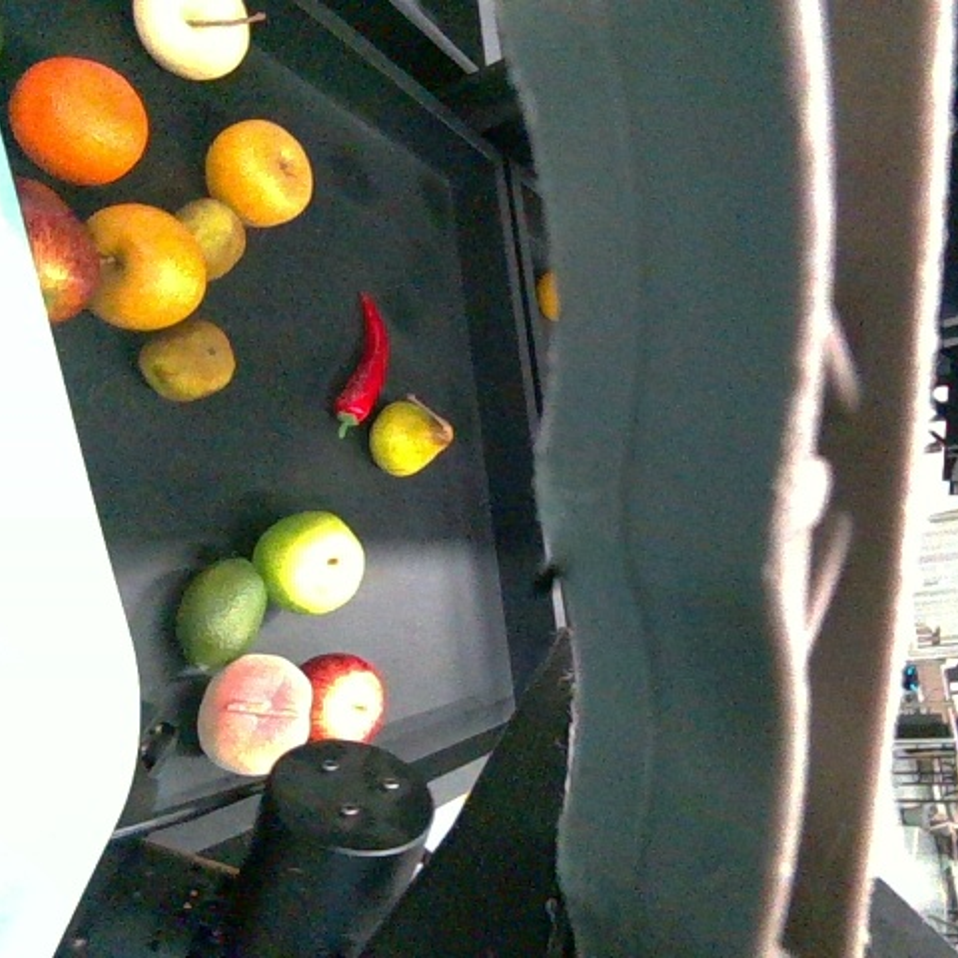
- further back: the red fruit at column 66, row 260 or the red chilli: the red chilli
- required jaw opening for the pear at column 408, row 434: 7.0 centimeters
